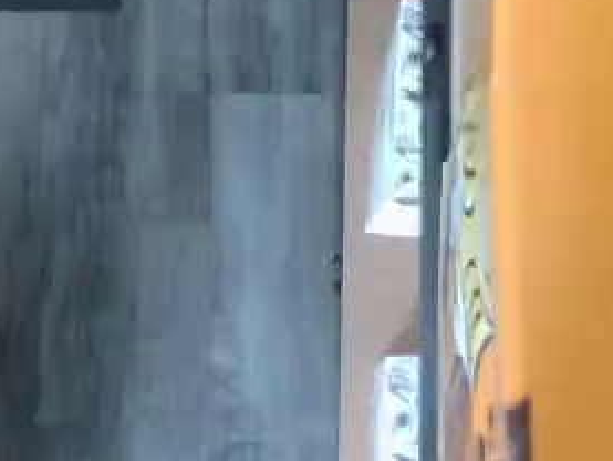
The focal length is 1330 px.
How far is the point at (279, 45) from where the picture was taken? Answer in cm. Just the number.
102.9
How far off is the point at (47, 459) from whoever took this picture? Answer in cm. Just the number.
98.8
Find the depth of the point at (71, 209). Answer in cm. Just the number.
101.2
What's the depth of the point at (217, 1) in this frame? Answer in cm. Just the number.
103.3
